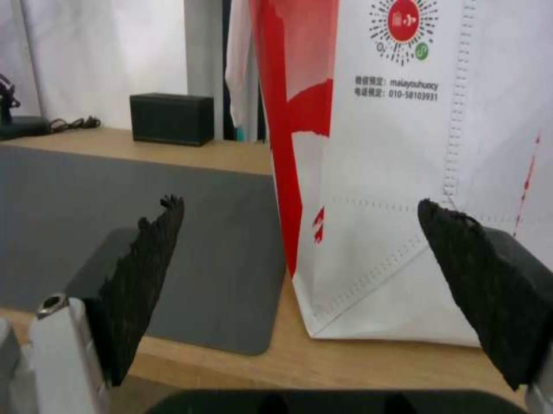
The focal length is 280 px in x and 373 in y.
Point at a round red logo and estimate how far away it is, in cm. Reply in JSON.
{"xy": [404, 22], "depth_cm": 19.0}
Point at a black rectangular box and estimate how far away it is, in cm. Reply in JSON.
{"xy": [167, 118], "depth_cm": 77.1}
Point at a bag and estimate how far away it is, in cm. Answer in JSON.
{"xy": [402, 102], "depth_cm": 19.8}
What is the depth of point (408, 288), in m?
0.229
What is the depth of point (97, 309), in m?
0.071
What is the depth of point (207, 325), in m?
0.259
